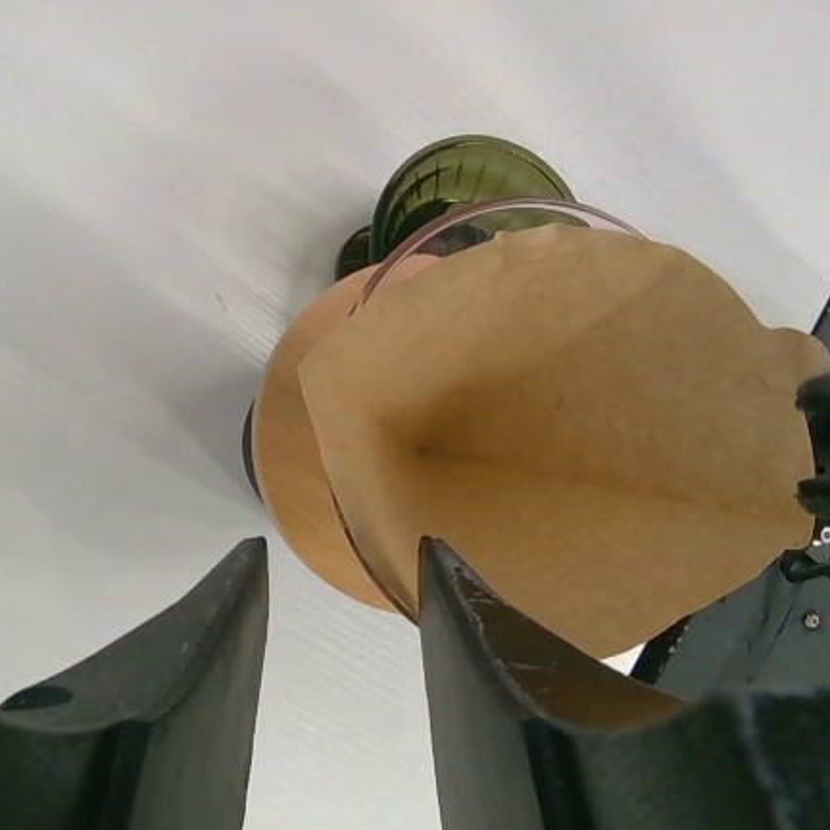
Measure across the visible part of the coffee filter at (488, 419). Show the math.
True span ≈ 15.0 cm
Edges: (264, 373), (797, 484)
Span in pixels = √((797 - 264)² + (484 - 373)²) = 544 px
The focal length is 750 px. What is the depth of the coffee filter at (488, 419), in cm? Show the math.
Depth = focal length · true span / span in pixels = 750 · 15.0 / 544 = 20.7 cm
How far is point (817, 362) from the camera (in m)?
0.167
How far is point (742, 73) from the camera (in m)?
0.464
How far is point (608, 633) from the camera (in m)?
0.155
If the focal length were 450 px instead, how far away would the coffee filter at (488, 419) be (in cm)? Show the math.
Depth = focal length · true span / span in pixels = 450 · 15.0 / 544 = 12.4 cm
